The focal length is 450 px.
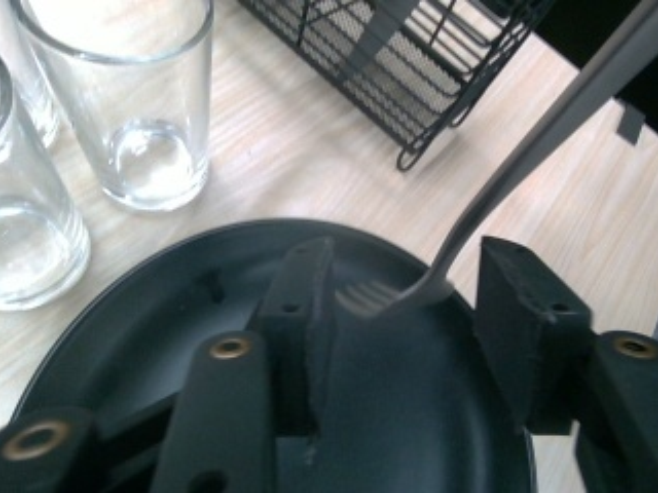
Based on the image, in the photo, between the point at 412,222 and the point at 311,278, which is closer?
the point at 311,278

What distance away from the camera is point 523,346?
77 millimetres

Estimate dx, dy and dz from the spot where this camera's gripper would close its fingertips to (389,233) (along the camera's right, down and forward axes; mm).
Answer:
(19, -16, 163)

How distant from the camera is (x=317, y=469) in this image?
0.647 ft

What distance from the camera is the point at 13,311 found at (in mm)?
212

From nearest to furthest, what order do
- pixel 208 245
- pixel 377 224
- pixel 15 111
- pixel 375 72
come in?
pixel 15 111
pixel 208 245
pixel 377 224
pixel 375 72

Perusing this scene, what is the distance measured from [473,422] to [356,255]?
3.95 inches

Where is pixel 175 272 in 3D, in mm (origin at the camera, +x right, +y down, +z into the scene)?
(-67, 11, 203)

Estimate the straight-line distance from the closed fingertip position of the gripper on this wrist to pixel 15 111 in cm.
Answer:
12.1

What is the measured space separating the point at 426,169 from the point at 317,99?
0.088 metres

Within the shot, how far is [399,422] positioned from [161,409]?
0.540ft

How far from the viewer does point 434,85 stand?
1.045 ft

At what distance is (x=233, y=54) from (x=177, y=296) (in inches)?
7.12

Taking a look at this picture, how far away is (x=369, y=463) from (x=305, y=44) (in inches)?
9.89

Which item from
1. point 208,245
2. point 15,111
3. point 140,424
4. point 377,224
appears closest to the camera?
point 140,424

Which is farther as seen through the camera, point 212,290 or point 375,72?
point 375,72

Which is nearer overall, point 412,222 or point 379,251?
point 379,251

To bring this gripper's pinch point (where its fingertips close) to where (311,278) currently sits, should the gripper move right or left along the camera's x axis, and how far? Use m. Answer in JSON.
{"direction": "left", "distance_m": 0.022}

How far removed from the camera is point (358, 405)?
0.212m

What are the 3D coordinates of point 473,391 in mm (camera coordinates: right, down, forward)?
(72, 72, 217)

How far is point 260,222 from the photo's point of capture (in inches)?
8.56

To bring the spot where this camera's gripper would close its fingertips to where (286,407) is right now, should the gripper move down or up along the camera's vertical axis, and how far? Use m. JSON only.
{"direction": "down", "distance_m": 0.020}

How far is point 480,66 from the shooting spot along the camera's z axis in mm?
217

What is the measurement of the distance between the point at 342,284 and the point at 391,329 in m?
0.034

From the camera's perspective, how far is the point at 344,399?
0.695ft

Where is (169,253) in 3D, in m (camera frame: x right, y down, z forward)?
(-0.069, 0.003, 0.201)

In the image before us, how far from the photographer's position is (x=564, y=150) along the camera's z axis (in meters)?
0.347
